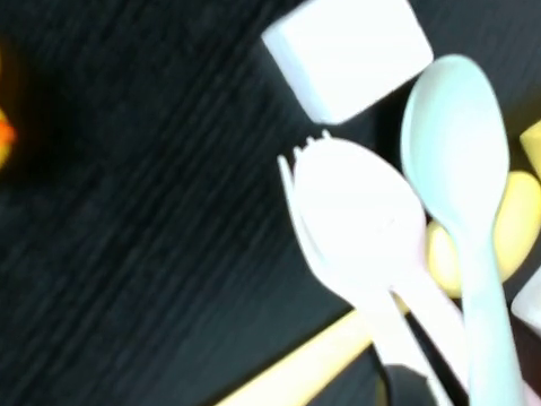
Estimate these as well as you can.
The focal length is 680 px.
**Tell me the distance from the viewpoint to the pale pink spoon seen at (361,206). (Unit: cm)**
Around 21.7cm.

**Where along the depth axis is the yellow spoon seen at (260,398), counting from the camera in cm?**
Around 23.0cm.

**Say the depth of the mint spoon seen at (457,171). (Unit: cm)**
Around 23.2cm.

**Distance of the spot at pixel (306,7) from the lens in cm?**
Around 20.9cm.

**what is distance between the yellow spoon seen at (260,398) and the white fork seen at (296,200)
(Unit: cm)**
Around 6.9cm.

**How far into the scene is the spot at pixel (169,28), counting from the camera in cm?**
Around 21.6cm.

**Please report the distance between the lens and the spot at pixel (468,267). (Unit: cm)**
Around 22.5cm.

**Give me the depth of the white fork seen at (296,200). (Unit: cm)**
Around 21.5cm.

